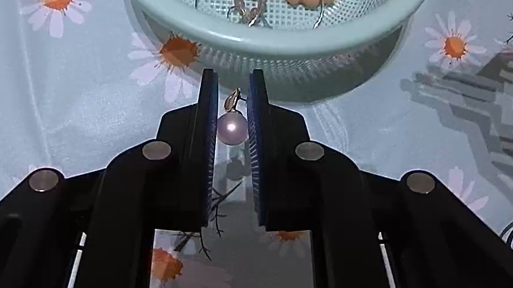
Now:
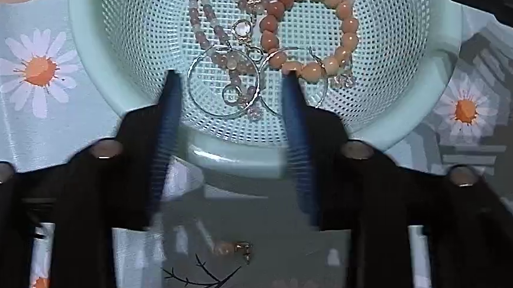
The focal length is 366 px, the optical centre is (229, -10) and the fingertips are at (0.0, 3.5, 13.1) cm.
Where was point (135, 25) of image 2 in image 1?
out of view
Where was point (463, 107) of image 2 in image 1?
[451, 44]
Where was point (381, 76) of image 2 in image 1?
[372, 1]
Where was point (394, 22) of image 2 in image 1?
out of view
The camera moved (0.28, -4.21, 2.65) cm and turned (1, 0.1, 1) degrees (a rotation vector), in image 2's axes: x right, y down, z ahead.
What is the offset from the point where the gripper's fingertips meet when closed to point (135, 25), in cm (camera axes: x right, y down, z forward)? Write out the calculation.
In image 1: out of view, so can't triangulate
Depth by eye ≈ 22.3 cm
Right of the camera = (x - centre x) · depth / focal length = (135 - 229) · 22.3 / 366 = -5.7 cm
Down from the camera = (y - centre y) · depth / focal length = (25 - (-10)) · 22.3 / 366 = 2.1 cm
Offset = (right, down, depth) - fingertips = (-5.7, 2.1, 22.3) - (0.0, 3.5, 13.1) = (-5.7, -1.4, 9.2) cm
If I closed now, would that point be between the fingertips? no
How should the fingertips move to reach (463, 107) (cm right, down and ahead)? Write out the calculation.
In image 1: (451, 44)
Lens distortion: too large to triangulate
Depth by eye ≈ 21.0 cm
Right of the camera ≈ 16.5 cm
Down from the camera ≈ 8.3 cm
Offset = (right, down, depth) - fingertips = (16.5, 8.3, 21.0) - (0.0, 3.5, 13.1) = (16.5, 4.8, 7.9) cm
If I closed now, would that point be between the fingertips? no
